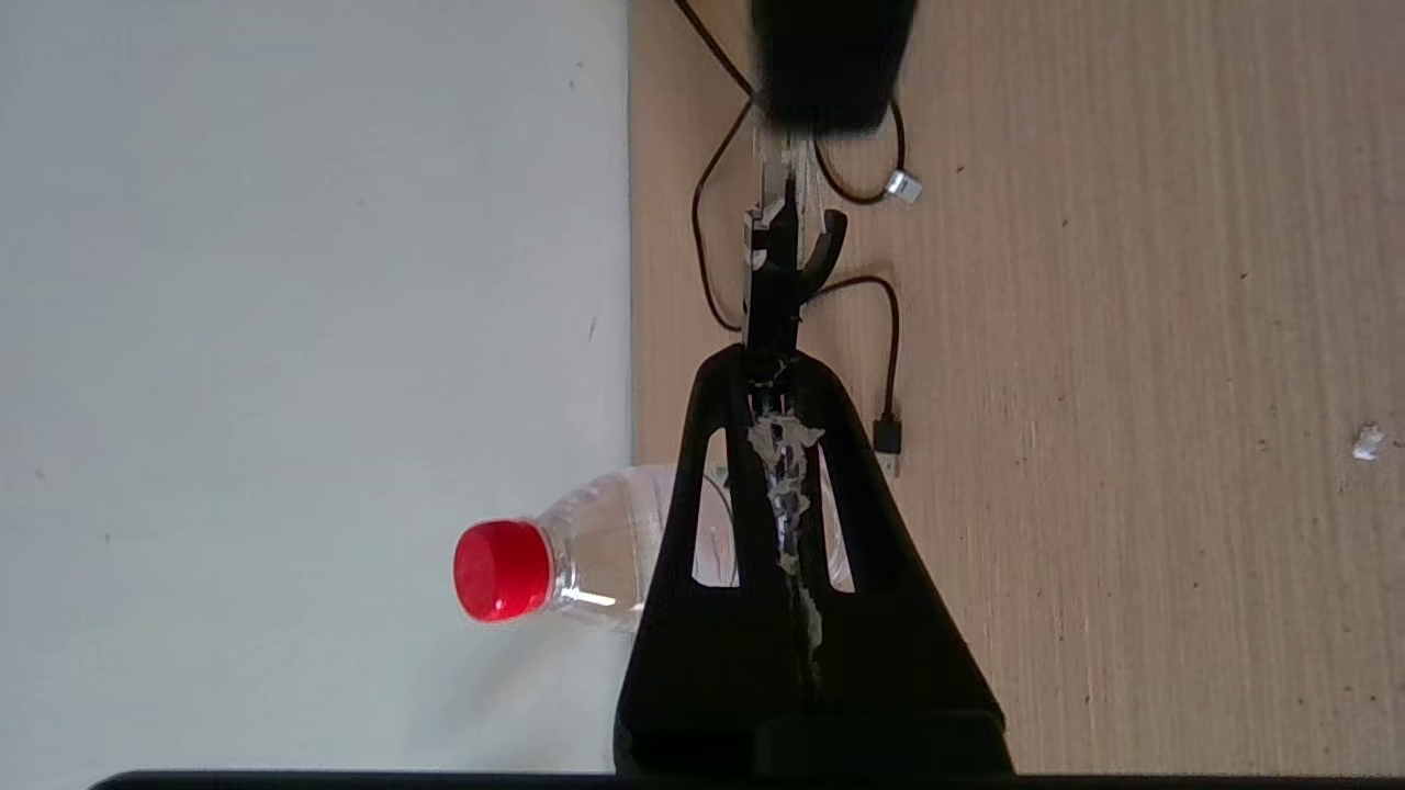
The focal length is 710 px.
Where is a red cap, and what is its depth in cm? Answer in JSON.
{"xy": [499, 555], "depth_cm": 23.3}
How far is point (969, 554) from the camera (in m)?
0.348
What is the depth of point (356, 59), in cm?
42.2
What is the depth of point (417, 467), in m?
0.427
